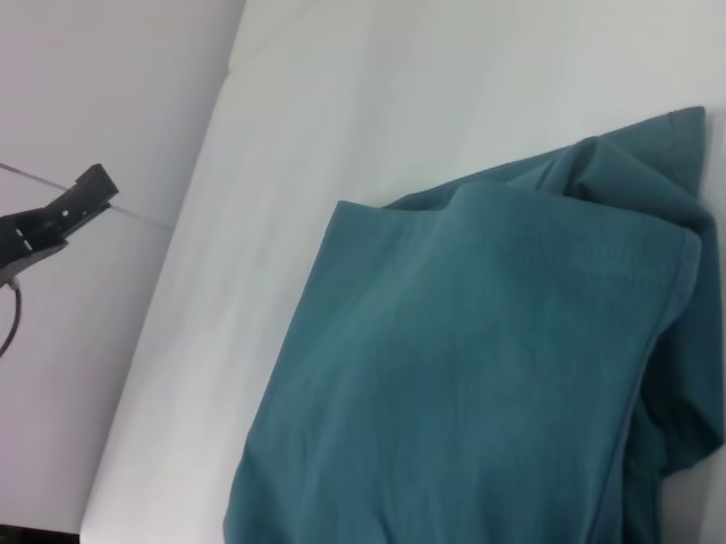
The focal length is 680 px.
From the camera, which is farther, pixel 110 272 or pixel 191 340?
pixel 110 272

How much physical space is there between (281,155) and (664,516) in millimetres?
476

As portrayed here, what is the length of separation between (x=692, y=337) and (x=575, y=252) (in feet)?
0.148

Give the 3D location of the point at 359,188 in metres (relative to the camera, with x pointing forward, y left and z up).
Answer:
(0.465, 0.007, 0.059)

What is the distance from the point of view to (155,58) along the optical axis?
0.911 m

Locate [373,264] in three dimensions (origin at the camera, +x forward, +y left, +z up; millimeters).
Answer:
(352, -2, 6)

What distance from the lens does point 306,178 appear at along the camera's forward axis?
55.1 centimetres

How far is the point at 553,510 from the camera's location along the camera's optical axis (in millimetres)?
219

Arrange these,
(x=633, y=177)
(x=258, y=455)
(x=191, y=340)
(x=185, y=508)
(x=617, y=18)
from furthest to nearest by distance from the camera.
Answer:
(x=191, y=340), (x=185, y=508), (x=258, y=455), (x=617, y=18), (x=633, y=177)

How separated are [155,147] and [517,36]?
66.3cm

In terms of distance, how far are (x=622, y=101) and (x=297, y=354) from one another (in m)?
0.204

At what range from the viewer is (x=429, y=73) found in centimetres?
43.2

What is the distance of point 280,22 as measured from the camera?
0.758 metres

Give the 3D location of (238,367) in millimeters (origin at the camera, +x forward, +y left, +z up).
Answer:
(542, 103, -73)

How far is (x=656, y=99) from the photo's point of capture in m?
0.271

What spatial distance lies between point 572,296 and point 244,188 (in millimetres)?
499

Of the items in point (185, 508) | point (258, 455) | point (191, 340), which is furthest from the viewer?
point (191, 340)

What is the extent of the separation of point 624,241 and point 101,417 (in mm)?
780

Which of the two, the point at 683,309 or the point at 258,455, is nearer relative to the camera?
the point at 683,309

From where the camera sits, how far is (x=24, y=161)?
2.765ft

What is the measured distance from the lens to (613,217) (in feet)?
0.748

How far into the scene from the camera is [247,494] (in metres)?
0.361

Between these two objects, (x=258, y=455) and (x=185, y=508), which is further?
(x=185, y=508)
